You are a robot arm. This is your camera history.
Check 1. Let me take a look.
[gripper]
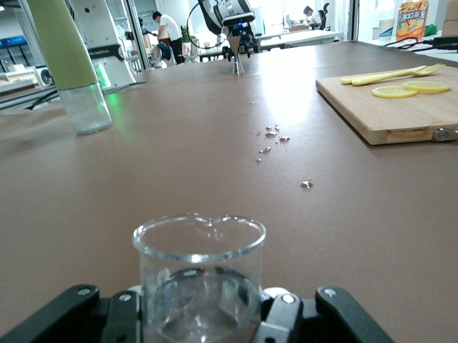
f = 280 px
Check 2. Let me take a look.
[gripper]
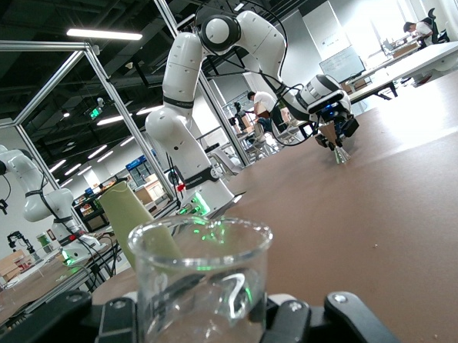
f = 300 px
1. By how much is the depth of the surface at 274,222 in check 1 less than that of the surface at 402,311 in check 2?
71 mm
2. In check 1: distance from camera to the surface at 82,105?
496 mm
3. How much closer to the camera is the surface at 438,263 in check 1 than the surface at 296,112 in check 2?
769 mm
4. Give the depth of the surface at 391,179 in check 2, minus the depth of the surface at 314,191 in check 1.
318 mm
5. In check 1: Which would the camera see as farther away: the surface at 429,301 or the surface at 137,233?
the surface at 137,233
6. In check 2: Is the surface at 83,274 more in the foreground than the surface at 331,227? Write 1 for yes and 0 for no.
0
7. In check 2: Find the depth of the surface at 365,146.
858 mm
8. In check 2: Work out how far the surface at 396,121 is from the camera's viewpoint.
934 mm
